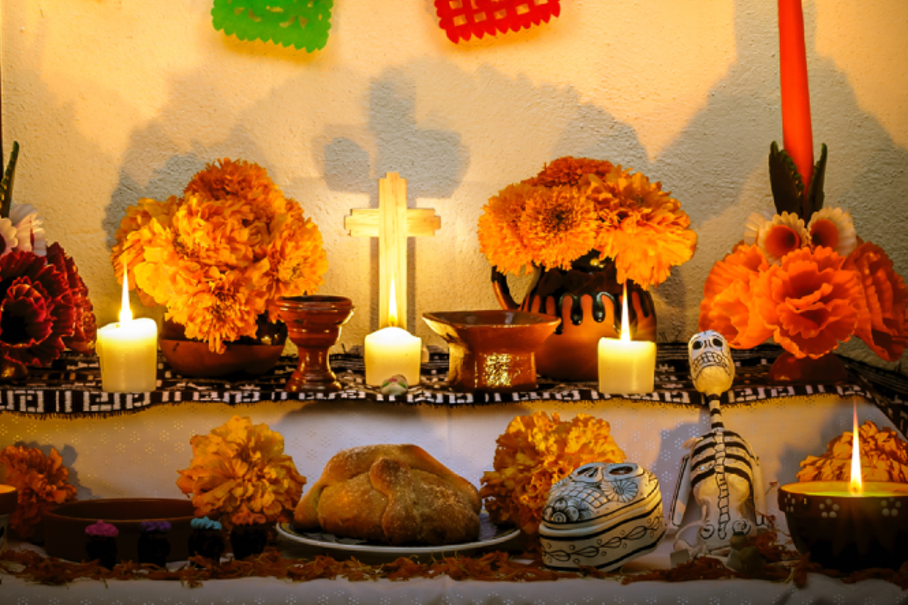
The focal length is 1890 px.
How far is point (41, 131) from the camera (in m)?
2.050
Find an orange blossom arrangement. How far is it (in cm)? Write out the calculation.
Pixel: (219, 251)
Endpoints: (112, 262), (322, 243)
Apparent span = sqrt((322 - 112)^2 + (262 - 243)^2) = 211 px
Actual span ≈ 20.2 cm
Distance = focal length * actual span / apparent span = 1890 * 20.2 / 211 = 180.9 cm
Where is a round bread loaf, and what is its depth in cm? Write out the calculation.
Pixel: (391, 499)
Endpoints: (305, 493), (479, 505)
Apparent span = sqrt((479 - 305)^2 + (505 - 493)^2) = 174 px
Actual span ≈ 14.2 cm
Distance = focal length * actual span / apparent span = 1890 * 14.2 / 174 = 154.2 cm
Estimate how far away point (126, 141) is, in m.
2.066
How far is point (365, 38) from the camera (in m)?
2.108
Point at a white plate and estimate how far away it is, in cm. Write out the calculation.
Pixel: (404, 551)
Endpoints: (281, 537), (519, 534)
Apparent span = sqrt((519 - 281)^2 + (537 - 534)^2) = 238 px
Actual span ≈ 19.0 cm
Distance = focal length * actual span / apparent span = 1890 * 19.0 / 238 = 150.9 cm
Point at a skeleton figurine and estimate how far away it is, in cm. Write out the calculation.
Pixel: (716, 462)
Endpoints: (710, 331), (718, 552)
Apparent span = sqrt((718 - 710)^2 + (552 - 331)^2) = 221 px
Actual span ≈ 18.2 cm
Distance = focal length * actual span / apparent span = 1890 * 18.2 / 221 = 155.6 cm
